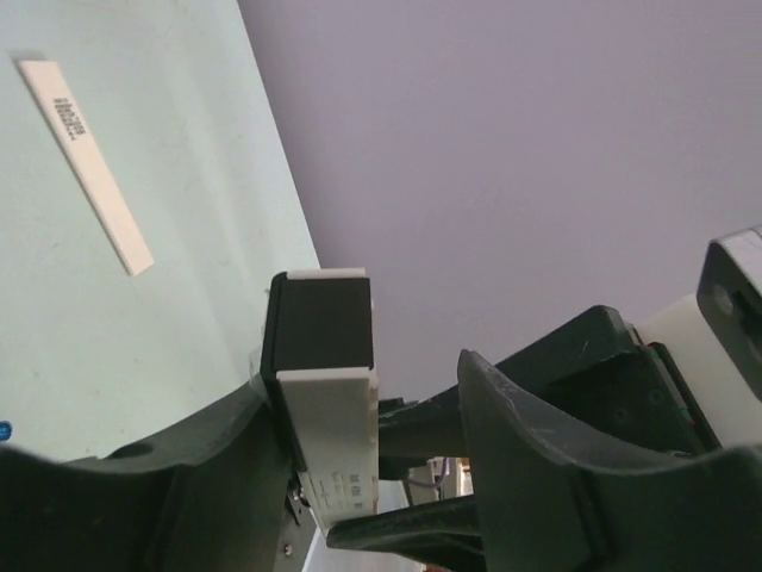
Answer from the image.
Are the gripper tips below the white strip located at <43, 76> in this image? Yes.
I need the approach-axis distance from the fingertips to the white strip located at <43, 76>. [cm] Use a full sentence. The gripper's remaining advance to be level with the white strip located at <43, 76> is 21.9 cm.
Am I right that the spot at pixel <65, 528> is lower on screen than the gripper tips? Yes.
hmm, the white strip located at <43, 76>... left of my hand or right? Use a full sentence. Relative to the gripper, the white strip located at <43, 76> is on the left.
